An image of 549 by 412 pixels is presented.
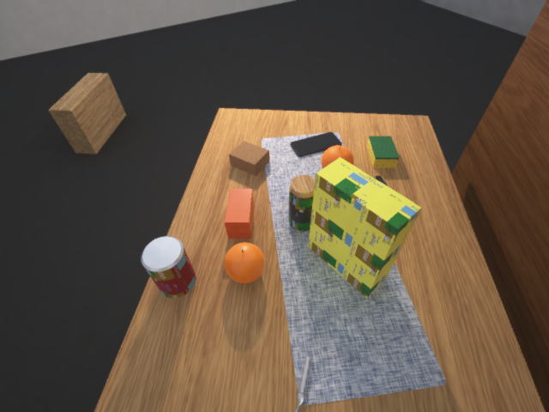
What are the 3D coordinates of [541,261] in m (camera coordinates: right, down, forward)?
(0.617, 0.128, 0.712)

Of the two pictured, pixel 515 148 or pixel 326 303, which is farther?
pixel 515 148

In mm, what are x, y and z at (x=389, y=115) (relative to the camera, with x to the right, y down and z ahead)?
(371, -294, 999)

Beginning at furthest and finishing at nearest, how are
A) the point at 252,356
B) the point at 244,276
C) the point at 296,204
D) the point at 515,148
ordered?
the point at 515,148, the point at 296,204, the point at 244,276, the point at 252,356

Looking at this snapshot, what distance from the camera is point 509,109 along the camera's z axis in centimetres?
85.7

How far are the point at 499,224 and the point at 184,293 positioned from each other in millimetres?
864

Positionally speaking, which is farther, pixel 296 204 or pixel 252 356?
pixel 296 204

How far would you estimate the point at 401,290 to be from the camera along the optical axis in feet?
1.965

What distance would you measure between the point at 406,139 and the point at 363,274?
53.3 cm

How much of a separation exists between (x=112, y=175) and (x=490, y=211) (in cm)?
178.2

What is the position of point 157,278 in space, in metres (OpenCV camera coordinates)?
(-0.205, 0.127, 0.539)

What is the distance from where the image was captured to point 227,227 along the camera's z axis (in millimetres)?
659

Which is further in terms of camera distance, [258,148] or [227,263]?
[258,148]

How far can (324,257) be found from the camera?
2.081 feet

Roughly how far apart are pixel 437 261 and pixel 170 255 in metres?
0.531

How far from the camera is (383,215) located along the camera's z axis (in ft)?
1.460

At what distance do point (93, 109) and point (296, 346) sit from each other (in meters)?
1.888

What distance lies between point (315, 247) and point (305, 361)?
220 mm

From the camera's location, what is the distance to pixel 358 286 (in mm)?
591

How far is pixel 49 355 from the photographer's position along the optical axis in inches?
44.05

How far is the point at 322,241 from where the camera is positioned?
60.9cm

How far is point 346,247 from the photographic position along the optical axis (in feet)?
1.815

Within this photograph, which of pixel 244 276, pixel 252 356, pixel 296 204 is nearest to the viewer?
pixel 252 356
